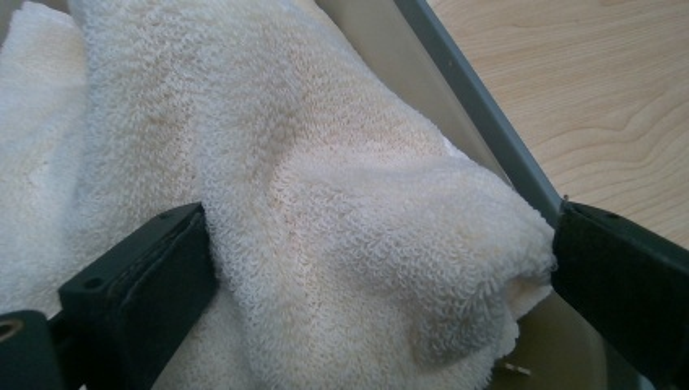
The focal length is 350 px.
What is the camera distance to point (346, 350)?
7.9 centimetres

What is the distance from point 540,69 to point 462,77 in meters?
0.165

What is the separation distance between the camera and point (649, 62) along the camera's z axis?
0.273 meters

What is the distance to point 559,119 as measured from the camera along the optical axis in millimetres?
244

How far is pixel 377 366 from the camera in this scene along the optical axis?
7.8cm

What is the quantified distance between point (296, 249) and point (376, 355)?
30mm

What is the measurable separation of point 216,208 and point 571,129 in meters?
0.248

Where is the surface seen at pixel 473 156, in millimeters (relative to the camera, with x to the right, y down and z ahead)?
(52, -15, 141)

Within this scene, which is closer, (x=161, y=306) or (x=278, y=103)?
(x=161, y=306)

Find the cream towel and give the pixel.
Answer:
[342,220]

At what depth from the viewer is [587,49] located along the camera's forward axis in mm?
273

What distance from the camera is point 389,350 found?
0.079 meters

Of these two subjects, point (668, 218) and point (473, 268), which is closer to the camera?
point (473, 268)

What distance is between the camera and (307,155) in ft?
0.312

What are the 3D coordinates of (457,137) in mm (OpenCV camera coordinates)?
(47, -24, 146)

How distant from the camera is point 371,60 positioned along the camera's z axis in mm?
188

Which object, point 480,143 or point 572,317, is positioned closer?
point 572,317
